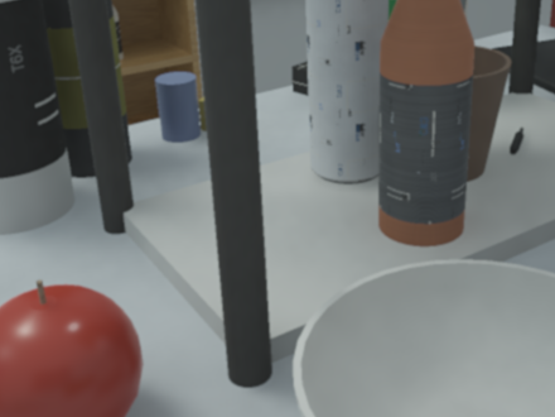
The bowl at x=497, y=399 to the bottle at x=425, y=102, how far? about 152mm
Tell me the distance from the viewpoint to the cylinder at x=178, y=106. about 616mm
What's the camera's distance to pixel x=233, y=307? about 342mm
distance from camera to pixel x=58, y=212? about 519mm
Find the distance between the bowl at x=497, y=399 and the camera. about 339mm
